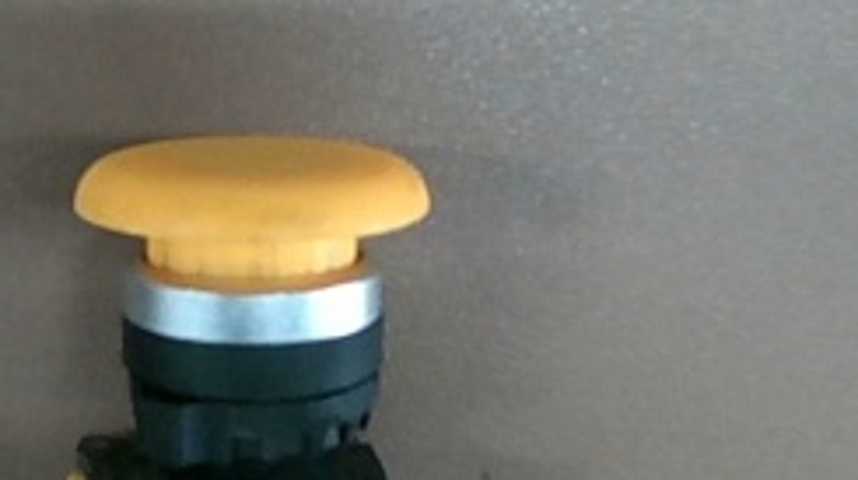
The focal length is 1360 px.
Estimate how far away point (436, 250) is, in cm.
17.4
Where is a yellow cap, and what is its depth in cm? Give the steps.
Location: (253, 194)
Edge pixels: (75, 211), (429, 211)
Span in the image = 429 − 75 = 354 px
Real span ≈ 4.0 cm
Depth = focal length × real span ÷ span in the image = 1360 × 4.0 ÷ 354 = 15.4 cm
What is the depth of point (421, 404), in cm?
17.5
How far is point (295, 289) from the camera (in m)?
0.148
